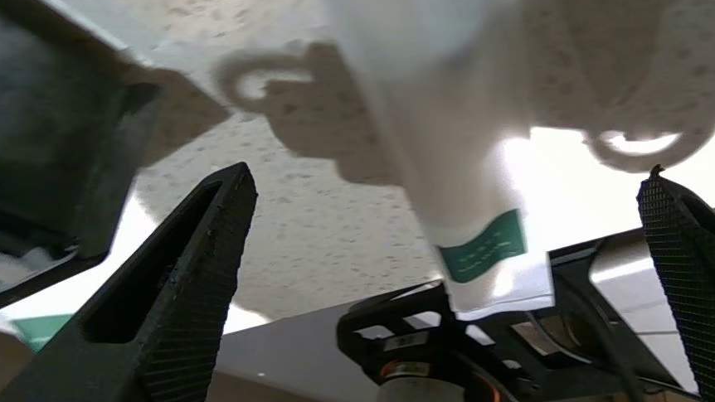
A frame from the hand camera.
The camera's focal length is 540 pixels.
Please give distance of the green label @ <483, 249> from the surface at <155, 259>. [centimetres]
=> Around 10.3 cm
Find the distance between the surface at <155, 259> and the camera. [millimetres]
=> Around 95 mm
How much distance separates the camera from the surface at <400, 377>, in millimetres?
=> Around 370 mm
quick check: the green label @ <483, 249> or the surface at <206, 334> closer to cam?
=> The surface at <206, 334>
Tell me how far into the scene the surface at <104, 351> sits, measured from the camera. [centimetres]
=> Around 7.7 cm
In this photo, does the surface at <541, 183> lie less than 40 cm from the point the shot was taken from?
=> Yep
